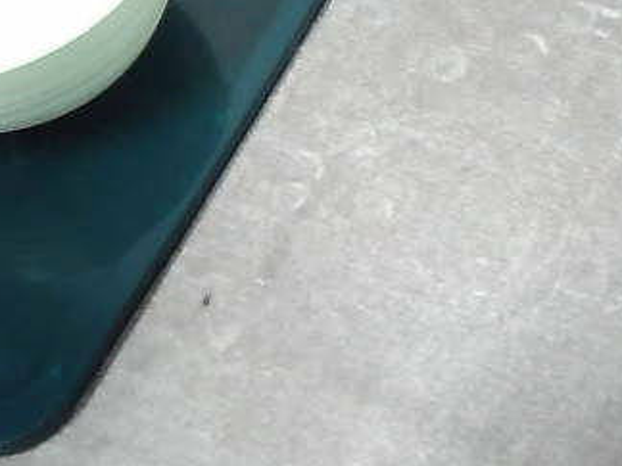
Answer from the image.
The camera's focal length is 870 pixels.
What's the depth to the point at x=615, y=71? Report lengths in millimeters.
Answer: around 299 mm
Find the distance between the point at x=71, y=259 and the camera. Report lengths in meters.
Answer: around 0.271 m
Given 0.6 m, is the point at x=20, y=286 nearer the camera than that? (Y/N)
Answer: Y
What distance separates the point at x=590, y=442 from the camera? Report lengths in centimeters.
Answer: around 24.0 cm
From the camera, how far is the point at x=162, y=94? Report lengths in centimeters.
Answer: around 30.0 cm
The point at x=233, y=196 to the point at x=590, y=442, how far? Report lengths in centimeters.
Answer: around 13.2 cm
